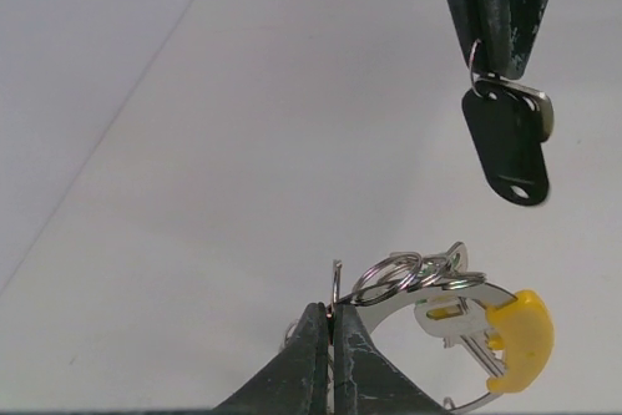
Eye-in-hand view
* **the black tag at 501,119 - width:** 1.9 cm
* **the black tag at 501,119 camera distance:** 14.7 cm
